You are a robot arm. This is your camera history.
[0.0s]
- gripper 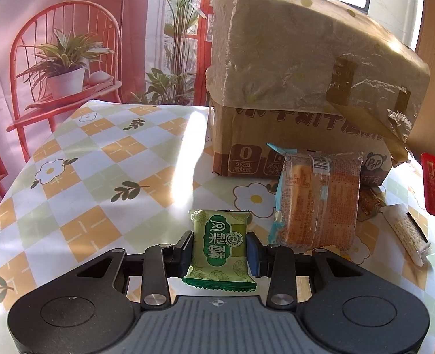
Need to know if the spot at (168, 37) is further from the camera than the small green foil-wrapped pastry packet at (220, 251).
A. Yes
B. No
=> A
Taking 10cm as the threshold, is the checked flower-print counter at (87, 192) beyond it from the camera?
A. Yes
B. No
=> A
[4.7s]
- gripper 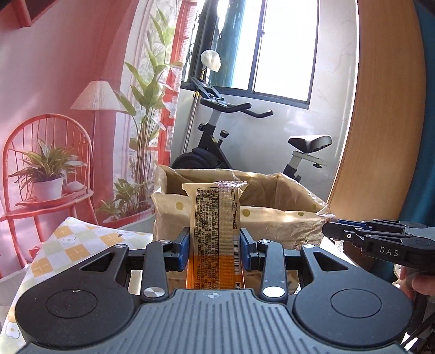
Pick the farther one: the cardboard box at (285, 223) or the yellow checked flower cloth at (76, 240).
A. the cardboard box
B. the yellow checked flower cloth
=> B
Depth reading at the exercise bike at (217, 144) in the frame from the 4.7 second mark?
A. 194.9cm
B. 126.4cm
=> B
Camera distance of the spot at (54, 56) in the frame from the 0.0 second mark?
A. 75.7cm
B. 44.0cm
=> B
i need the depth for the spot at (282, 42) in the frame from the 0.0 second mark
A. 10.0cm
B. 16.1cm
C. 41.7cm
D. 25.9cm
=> B
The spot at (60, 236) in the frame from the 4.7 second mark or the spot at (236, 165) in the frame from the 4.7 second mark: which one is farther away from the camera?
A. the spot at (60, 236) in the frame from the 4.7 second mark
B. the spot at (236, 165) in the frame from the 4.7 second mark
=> B
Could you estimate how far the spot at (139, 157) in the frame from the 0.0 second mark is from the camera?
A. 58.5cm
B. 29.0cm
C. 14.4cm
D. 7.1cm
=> B
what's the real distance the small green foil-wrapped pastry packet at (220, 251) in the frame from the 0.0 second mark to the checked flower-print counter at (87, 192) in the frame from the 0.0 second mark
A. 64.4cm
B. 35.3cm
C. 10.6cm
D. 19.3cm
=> D
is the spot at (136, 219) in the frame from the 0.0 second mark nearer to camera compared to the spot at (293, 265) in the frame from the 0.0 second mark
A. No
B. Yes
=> A
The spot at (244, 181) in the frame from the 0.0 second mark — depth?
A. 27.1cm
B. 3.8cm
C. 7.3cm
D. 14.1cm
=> A
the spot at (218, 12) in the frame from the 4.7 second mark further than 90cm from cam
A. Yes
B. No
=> A
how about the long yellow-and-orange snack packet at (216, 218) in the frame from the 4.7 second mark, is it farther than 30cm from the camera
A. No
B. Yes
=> A
